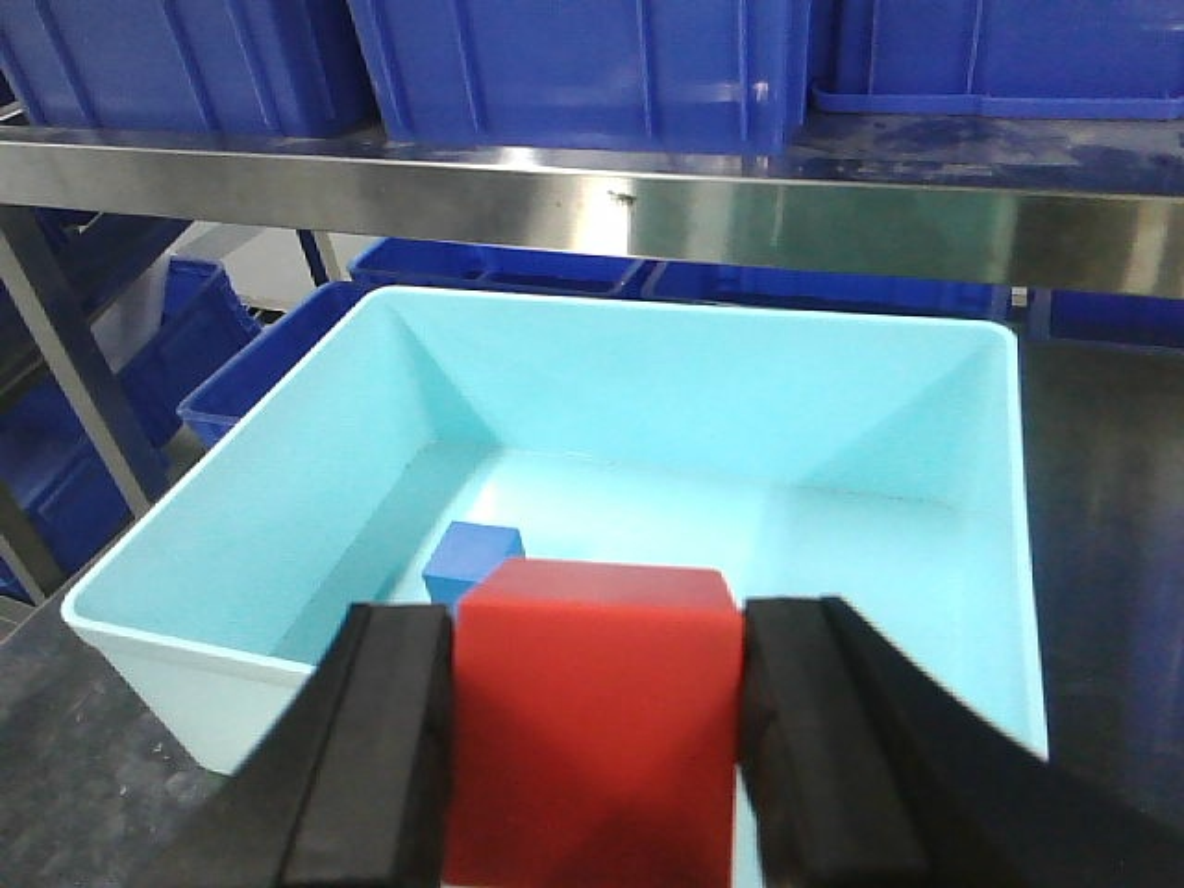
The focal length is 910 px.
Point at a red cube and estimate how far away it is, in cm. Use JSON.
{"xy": [587, 711], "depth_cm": 10.4}
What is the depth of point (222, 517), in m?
0.39
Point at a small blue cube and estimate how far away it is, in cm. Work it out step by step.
Location: (470, 555)
Edges: (425, 587), (505, 527)
Apparent size = sqrt((505 - 425)^2 + (587 - 527)^2) = 100 px
Actual size: about 4.4 cm
Depth = focal length * actual size / apparent size = 910 * 4.4 / 100 = 40.0 cm
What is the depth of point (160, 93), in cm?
75.7
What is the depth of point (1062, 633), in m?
0.40
